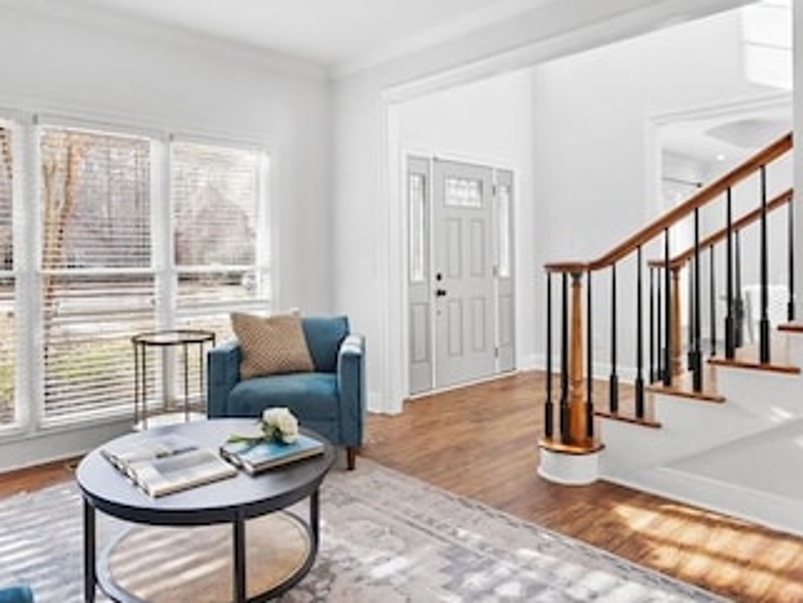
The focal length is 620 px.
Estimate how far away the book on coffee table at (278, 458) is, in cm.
219.7
